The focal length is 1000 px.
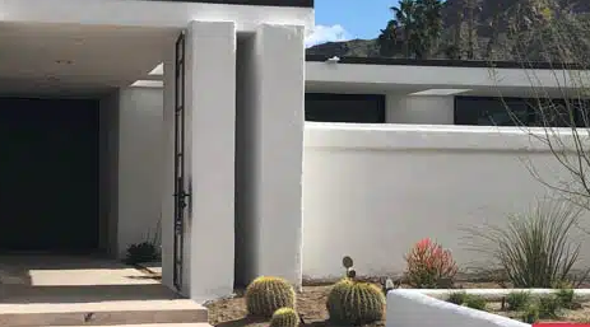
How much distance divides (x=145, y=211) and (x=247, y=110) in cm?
537

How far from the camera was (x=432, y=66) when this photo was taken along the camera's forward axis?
780 inches

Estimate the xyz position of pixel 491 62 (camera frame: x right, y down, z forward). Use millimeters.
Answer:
(3371, -1730, 17378)

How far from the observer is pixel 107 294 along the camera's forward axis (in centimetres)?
1251

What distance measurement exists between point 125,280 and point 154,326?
3662mm

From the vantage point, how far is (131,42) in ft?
43.4

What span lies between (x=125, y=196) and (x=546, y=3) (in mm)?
9242

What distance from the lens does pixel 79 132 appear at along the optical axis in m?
20.5

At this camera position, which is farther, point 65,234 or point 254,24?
point 65,234

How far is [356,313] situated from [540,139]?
4884mm

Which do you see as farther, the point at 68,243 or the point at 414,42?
the point at 414,42

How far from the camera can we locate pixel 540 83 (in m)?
19.0

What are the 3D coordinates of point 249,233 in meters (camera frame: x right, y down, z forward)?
(-0.59, 0.90, 12.81)

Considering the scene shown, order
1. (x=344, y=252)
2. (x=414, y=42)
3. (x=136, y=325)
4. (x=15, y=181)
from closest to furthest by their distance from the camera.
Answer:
1. (x=136, y=325)
2. (x=344, y=252)
3. (x=15, y=181)
4. (x=414, y=42)

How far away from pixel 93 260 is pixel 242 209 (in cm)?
551

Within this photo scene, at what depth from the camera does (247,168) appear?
12933 millimetres

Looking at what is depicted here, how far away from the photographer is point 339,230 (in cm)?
1335

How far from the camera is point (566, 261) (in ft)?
39.7

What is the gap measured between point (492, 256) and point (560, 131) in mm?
1982

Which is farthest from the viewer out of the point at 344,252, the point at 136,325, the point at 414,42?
the point at 414,42

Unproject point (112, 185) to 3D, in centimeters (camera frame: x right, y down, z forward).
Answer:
(-338, 40, 1849)

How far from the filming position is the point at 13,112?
20.3 m

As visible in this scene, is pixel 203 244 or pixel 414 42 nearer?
pixel 203 244
